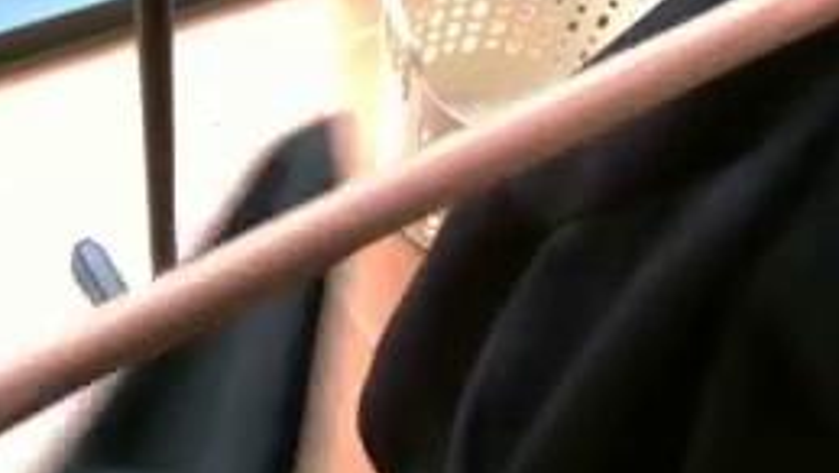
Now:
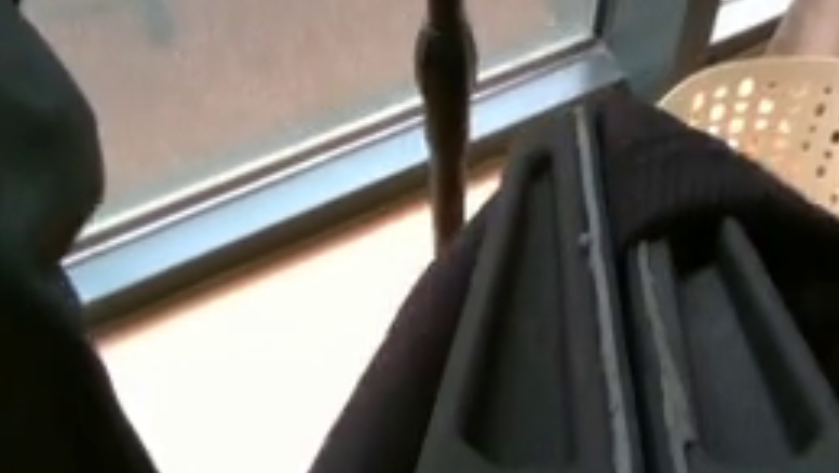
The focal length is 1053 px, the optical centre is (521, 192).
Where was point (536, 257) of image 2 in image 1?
on the gripper
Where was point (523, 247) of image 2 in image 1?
on the gripper
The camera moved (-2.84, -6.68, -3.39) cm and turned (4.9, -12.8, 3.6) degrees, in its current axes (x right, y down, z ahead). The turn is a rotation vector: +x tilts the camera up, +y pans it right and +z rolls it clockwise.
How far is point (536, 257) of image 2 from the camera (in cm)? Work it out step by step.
Match in image 1: it moves with the camera, so can't triangulate
Estimated depth ≈ 11.2 cm
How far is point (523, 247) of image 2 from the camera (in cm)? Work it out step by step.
Match in image 1: it moves with the camera, so can't triangulate
Estimated depth ≈ 11.3 cm
